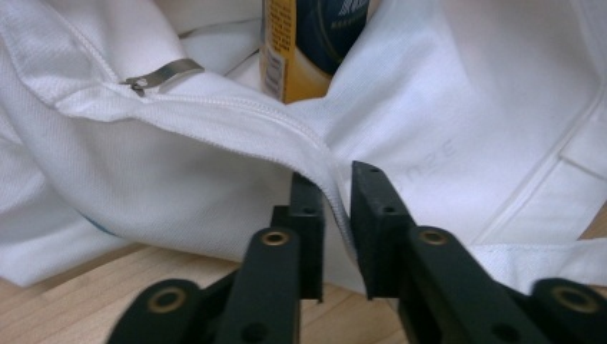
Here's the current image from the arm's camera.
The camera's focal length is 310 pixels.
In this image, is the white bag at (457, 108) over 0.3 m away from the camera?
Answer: no
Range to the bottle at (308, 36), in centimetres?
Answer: Roughly 14.0 cm from the viewpoint.
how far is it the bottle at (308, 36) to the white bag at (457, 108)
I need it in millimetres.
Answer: ~82 mm
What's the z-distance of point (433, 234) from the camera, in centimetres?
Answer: 7.2 cm, roughly.
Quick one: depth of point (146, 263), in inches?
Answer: Point (146, 263) sits about 5.3 in away.
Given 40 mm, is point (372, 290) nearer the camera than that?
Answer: no
